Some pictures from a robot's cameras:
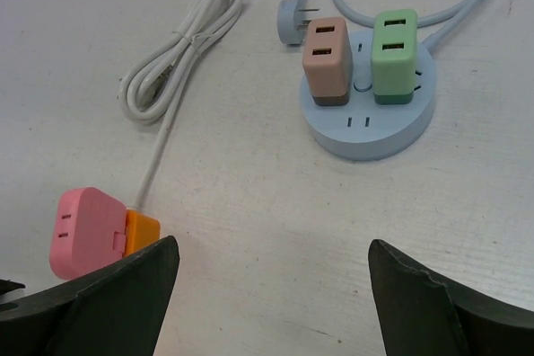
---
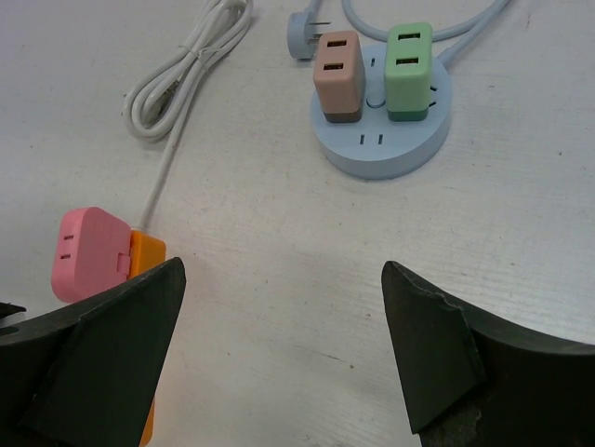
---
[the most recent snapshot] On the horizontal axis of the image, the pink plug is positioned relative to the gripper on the left.
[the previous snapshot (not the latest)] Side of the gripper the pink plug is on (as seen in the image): left
